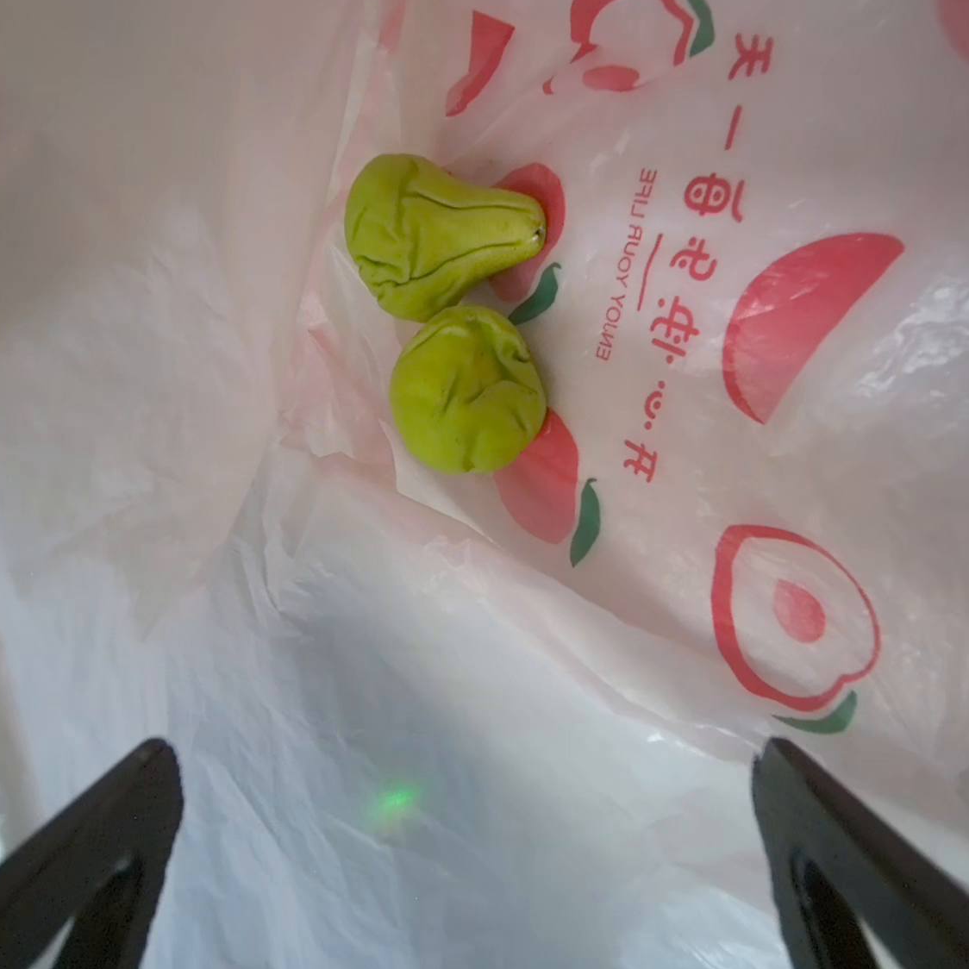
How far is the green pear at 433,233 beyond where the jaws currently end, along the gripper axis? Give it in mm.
Something like 179 mm.
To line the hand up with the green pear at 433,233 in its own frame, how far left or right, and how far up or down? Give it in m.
To line the gripper up with the green pear at 433,233 in its own frame, it should move 0.010 m to the left and 0.056 m up.
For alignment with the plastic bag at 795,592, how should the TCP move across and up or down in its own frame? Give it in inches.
It's 4.2 in to the right and 1.3 in down.
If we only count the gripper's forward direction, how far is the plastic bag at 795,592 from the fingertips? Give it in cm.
Estimated 8.4 cm.
